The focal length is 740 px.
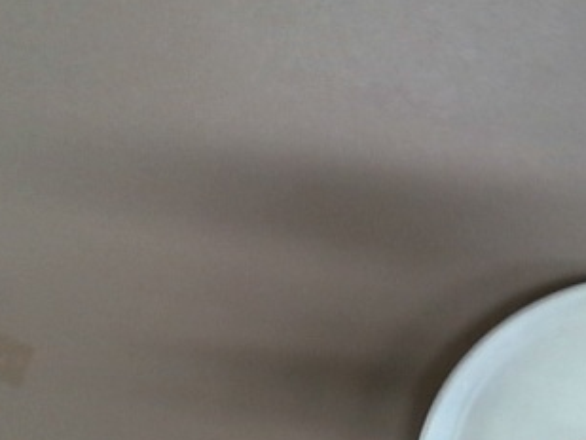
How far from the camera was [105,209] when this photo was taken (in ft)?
1.15

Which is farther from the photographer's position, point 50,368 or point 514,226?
point 50,368

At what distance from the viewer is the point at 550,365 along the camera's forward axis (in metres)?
0.32

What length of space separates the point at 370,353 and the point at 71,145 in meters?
0.17

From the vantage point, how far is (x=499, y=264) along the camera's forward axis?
32.6cm

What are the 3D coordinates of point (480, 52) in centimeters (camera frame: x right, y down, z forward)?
(8.1, -7.2, 31.5)

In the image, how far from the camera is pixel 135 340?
35.8 cm

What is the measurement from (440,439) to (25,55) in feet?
0.84

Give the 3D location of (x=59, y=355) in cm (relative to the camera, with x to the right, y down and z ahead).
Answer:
(-11.3, 6.6, 36.4)

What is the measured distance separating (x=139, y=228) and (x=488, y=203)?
161 mm

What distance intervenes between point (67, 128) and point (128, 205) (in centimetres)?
4.4

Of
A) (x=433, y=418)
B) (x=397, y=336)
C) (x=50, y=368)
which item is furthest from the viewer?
(x=50, y=368)

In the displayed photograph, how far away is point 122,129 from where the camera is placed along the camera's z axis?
0.34 meters

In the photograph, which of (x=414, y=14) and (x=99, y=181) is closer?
(x=414, y=14)

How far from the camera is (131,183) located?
1.137 feet

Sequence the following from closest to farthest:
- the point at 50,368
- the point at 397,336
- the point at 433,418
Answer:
the point at 433,418
the point at 397,336
the point at 50,368

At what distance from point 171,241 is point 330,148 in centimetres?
8.6

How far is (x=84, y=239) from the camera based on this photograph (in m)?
0.35

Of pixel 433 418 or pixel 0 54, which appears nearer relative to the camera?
pixel 433 418

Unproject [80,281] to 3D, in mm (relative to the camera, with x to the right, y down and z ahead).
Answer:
(-100, 30, 357)

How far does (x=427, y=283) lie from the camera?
0.33 metres

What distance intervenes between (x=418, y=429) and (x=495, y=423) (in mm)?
37

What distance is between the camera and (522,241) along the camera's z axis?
324 millimetres
